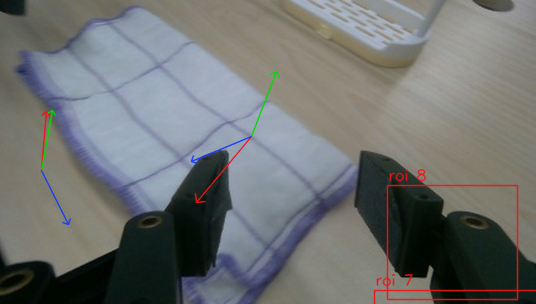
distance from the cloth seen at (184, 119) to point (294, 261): 135 millimetres
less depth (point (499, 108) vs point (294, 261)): point (294, 261)
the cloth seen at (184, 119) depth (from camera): 219 millimetres
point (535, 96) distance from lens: 245 millimetres
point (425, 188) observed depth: 74 millimetres
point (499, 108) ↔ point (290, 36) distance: 201 millimetres
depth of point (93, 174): 192 millimetres
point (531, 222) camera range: 180 millimetres
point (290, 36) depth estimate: 282 millimetres
